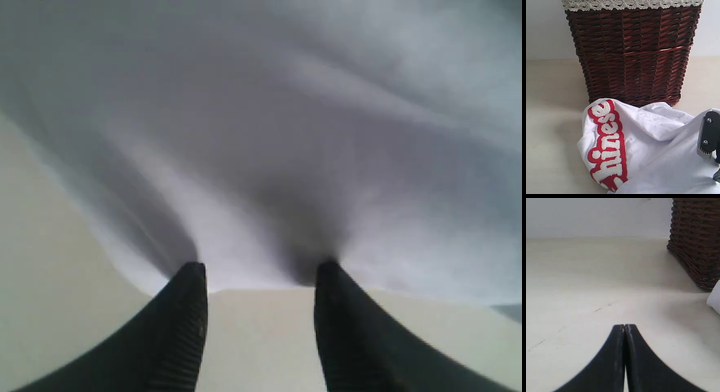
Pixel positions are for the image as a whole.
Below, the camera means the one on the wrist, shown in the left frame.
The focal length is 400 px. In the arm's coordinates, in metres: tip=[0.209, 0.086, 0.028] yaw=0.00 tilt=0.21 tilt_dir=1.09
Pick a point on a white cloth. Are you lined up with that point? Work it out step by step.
White cloth: at (286, 147)
Spot straight below the gripper: (248, 250)
Gap right in the image ≈ 0.012 m
Gap up in the image ≈ 0.039 m
Image right, in the arm's axes = (cos(yaw), sin(yaw)) = (cos(0.00), sin(0.00)) = (1.000, 0.000)
Image up, in the arm's axes = (-sin(yaw), cos(yaw)) = (0.000, 1.000)
Move = gap right * image right + gap up * image up = 0.012 * (1.000, 0.000) + 0.039 * (0.000, 1.000) = (0.012, 0.039) m
Goal = tip + move = (0.209, 0.086) + (0.012, 0.039) = (0.221, 0.125) m
Distance to move = sqrt(0.012^2 + 0.039^2) = 0.041 m
Lined up (within 0.02 m)? 0.041 >= 0.02, so no
